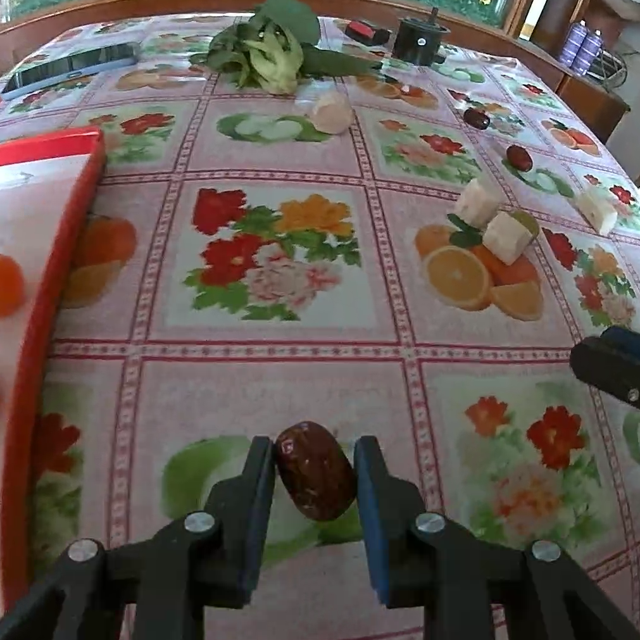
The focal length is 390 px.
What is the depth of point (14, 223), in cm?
17.9
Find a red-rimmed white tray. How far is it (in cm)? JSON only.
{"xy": [17, 198], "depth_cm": 18.9}
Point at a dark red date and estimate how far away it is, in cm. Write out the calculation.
Location: (319, 478)
Edges: (286, 488), (344, 453)
Size in the image = sqrt((344 - 286)**2 + (488 - 453)**2) = 68 px
Actual size ~ 2.0 cm
Distance from the camera = focal length * actual size / size in the image = 390 * 2.0 / 68 = 11.5 cm
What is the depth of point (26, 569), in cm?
9.7
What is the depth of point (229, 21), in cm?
39.9
